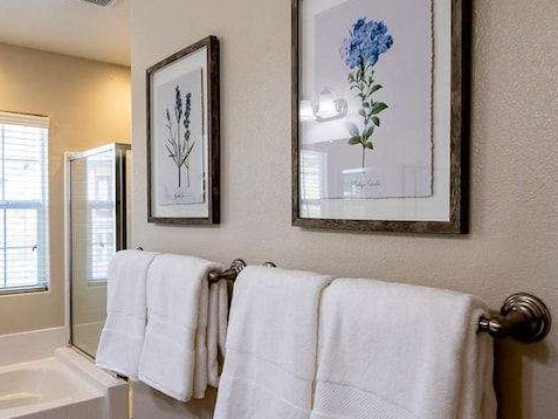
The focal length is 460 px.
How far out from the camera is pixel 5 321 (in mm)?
3013

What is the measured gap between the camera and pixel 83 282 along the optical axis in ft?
9.73

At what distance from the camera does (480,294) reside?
0.73m

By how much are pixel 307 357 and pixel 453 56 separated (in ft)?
1.87

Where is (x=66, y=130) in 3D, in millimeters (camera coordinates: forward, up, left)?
(3245, 546, 1475)

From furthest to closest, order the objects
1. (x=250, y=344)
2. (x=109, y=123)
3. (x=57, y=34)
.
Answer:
(x=109, y=123) > (x=57, y=34) > (x=250, y=344)

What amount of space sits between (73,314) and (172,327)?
88.4 inches

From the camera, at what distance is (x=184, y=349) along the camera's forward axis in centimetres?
114

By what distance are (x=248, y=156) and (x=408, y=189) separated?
0.51 meters

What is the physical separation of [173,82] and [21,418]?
5.45ft

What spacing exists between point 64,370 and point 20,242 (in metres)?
0.94

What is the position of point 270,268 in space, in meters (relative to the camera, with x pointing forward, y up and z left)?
(0.99, -0.13, 0.02)

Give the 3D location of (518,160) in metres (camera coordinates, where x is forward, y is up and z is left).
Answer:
(0.69, 0.07, -0.36)

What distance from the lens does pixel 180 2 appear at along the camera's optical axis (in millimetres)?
1482

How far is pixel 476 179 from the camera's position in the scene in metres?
0.74

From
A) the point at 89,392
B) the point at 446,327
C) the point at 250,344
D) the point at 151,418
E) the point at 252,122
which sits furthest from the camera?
the point at 89,392

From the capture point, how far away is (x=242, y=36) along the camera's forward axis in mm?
1230

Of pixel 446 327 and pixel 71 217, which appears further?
pixel 71 217

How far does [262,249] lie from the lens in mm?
1169

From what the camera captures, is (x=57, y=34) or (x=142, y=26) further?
(x=57, y=34)

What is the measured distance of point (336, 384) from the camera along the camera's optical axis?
0.77m

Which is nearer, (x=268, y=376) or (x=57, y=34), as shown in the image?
(x=268, y=376)

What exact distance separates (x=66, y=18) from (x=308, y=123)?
2.23m
